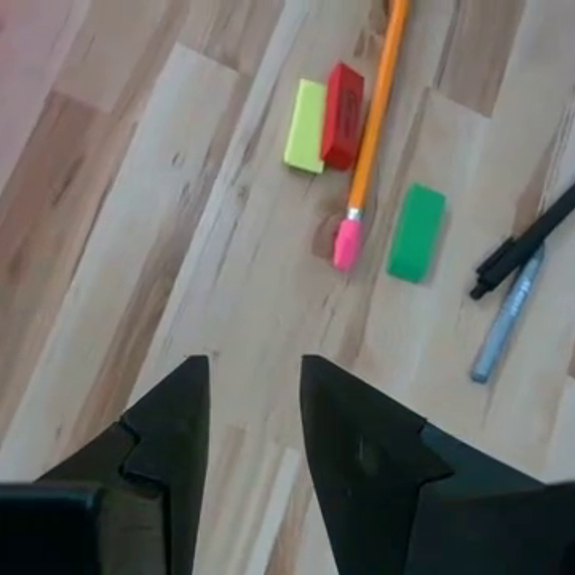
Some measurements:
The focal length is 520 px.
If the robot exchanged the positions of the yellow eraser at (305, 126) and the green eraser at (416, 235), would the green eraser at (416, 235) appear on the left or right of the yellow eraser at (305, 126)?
Left
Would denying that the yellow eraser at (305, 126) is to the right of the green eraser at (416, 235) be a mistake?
No
